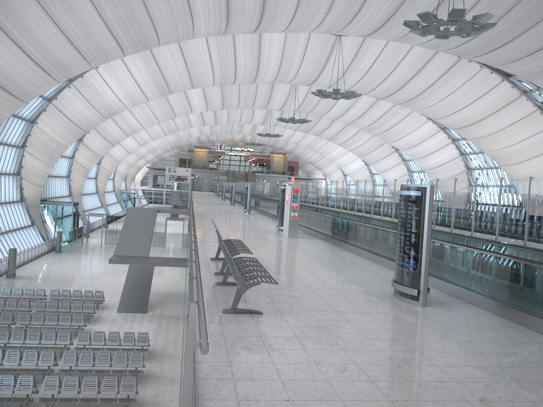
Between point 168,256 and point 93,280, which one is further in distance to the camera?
point 168,256

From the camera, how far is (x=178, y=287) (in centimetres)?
3488

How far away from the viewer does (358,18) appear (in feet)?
104

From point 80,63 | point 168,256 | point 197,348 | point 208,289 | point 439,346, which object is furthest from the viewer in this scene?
point 168,256

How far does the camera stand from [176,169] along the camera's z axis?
111 feet

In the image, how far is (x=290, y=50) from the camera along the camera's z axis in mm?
45129

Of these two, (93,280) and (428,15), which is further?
(93,280)

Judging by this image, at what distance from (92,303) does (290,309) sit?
2007cm

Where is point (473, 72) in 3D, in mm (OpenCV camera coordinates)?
(17153, -11157, 46135)

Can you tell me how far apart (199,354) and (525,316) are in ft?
15.4

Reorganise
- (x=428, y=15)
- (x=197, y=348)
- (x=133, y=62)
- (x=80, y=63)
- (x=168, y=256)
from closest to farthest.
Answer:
(x=197, y=348) < (x=428, y=15) < (x=80, y=63) < (x=133, y=62) < (x=168, y=256)

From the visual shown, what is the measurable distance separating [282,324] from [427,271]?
284 cm

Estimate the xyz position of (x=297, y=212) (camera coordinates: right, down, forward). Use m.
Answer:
(0.89, 0.32, 19.10)

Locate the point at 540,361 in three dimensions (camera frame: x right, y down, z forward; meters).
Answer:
(2.89, 1.70, 5.90)

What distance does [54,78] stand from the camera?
3035 centimetres

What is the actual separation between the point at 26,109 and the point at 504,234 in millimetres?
37725

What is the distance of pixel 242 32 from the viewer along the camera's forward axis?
1339 inches

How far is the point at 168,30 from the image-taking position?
30.3 meters

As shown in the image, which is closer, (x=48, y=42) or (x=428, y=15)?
(x=428, y=15)

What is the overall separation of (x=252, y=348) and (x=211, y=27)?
28600 millimetres

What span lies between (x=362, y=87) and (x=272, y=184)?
15.5 meters

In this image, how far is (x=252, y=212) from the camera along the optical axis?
1454 inches

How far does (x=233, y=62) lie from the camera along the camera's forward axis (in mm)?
45903
